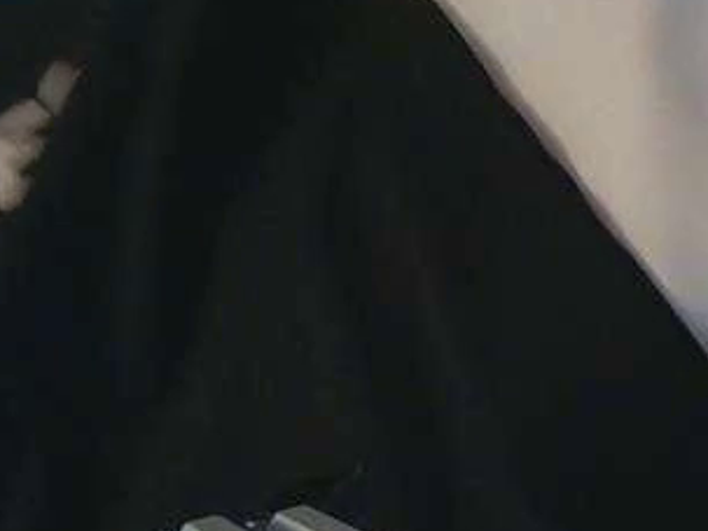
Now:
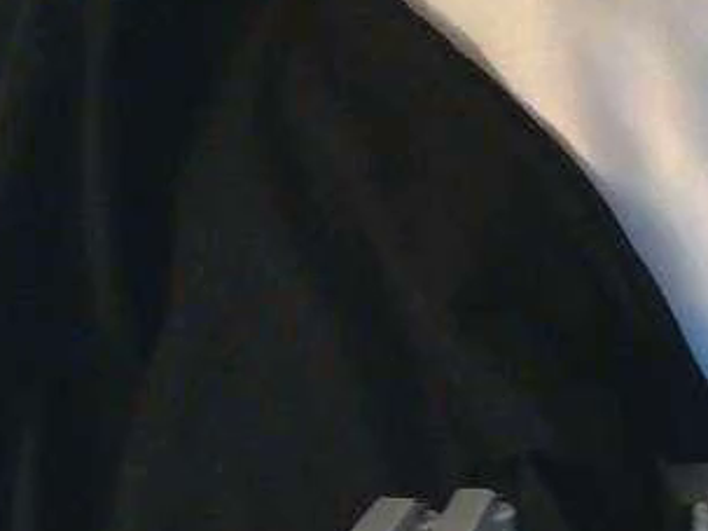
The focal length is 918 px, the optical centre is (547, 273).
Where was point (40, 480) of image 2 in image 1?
[35, 519]
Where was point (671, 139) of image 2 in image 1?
out of view
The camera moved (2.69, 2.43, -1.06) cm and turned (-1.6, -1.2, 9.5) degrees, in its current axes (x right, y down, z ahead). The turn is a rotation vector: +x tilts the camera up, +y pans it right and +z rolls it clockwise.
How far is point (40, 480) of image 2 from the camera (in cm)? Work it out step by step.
In image 1: (35, 519)
Lens distortion: small
Without the rotation = (35, 519) rotated by (1.6, 1.2, -9.5) degrees = (108, 567)
Shift in y = 567 − 480 = 87 px
Pixels from centre = 567 − 273 = 294 px
Depth = (focal length × move down − pixels from centre × move ahead) / shift = (918 × 2.43 − 294 × (-1.06)) / 87 = (2230.74 − (-311.64)) / 87 = 2542.38 / 87 = 29.2 cm
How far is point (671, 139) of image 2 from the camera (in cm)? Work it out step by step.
In image 1: out of view, so can't triangulate
Estimated depth ≈ 25.4 cm
